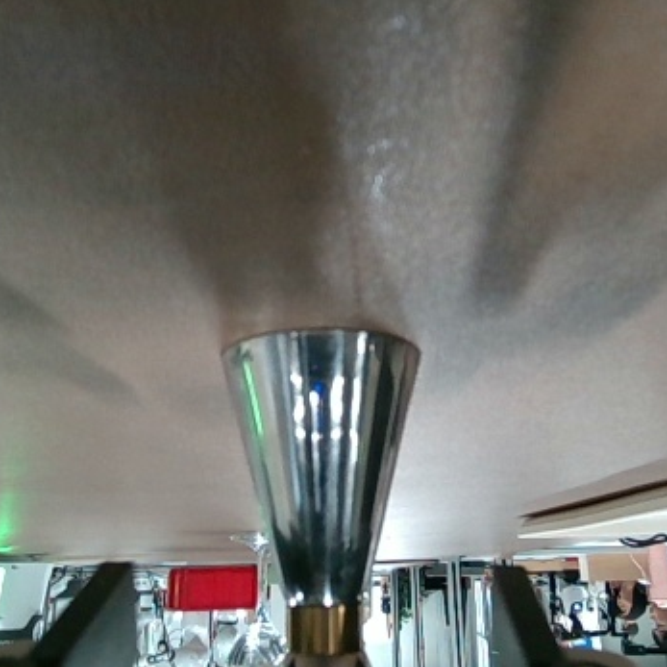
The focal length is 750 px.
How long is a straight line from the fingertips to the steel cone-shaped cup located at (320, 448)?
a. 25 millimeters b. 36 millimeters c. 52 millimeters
c
